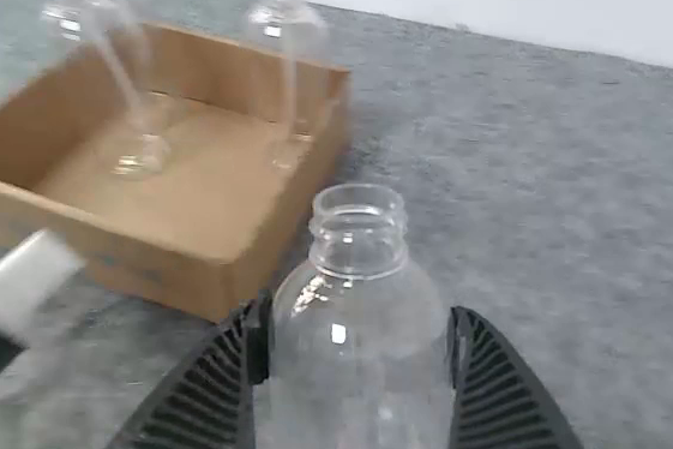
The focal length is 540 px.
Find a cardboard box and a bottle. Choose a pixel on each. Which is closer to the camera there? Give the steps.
Cardboard box: at (211, 211), depth ≈ 37.4 cm
Bottle: at (361, 393), depth ≈ 11.9 cm
Compare the depths: 11.9 < 37.4
Closer to the camera: bottle
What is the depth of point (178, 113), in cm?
43.5
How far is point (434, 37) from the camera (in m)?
0.53
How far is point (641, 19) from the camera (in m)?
0.49
